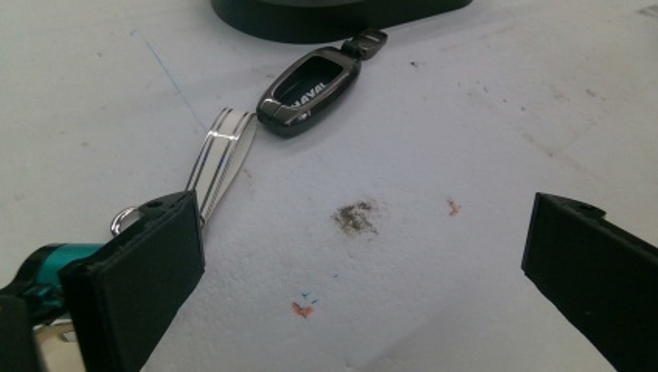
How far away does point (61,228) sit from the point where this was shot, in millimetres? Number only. 153
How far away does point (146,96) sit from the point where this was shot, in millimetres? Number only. 213
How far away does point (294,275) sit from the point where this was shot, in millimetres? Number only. 152
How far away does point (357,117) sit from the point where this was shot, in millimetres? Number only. 222
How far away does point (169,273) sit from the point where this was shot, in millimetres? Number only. 76
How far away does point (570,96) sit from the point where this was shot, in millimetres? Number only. 264
